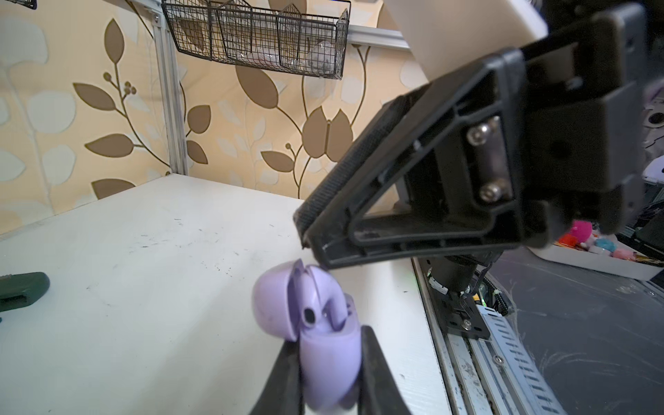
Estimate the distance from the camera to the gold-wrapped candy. The camera can't see the gold-wrapped candy from here.
How much distance separates the camera from the lilac charging case? roughly 0.068 m
